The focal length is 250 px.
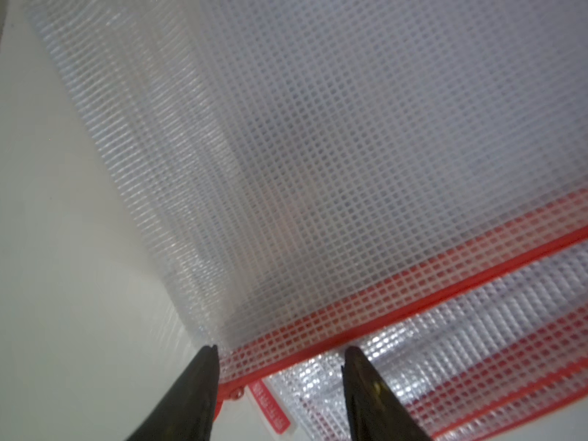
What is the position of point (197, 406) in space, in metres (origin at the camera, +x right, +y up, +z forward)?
(-0.030, -0.053, 0.074)

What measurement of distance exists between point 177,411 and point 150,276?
2.64 inches

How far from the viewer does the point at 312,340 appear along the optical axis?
11.1 centimetres

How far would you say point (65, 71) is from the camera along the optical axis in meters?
0.102

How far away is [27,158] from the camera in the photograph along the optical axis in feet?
0.353

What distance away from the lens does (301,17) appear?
0.092 metres

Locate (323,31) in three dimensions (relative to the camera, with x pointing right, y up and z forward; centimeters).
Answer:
(1.1, 6.6, 9.2)

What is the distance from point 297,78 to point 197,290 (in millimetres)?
97

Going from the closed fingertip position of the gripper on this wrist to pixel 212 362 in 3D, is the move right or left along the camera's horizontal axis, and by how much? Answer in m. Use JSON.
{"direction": "left", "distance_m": 0.024}

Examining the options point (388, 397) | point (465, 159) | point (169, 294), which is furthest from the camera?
point (169, 294)

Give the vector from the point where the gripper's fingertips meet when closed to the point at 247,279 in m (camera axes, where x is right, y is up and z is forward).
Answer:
(-0.016, 0.025, 0.016)

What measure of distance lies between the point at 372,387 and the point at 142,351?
0.109 meters

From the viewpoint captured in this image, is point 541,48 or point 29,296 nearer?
point 541,48

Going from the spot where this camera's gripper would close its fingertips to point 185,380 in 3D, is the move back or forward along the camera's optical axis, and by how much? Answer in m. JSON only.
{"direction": "back", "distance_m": 0.022}

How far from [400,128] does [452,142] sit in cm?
1.9

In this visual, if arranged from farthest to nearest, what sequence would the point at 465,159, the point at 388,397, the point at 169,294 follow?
the point at 169,294 > the point at 465,159 > the point at 388,397

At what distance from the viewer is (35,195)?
0.360 feet

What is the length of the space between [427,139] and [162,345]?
144 millimetres

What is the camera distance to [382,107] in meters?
0.093

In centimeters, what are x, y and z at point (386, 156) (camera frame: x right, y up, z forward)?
(3.5, 2.3, 9.5)

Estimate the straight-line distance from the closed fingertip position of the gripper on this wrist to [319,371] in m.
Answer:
0.029

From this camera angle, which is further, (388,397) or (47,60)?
(47,60)

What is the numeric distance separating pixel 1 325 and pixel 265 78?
0.573ft

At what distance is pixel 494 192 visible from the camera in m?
0.092

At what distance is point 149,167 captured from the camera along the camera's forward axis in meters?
0.106

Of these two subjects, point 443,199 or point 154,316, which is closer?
point 443,199

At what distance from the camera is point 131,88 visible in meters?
0.101
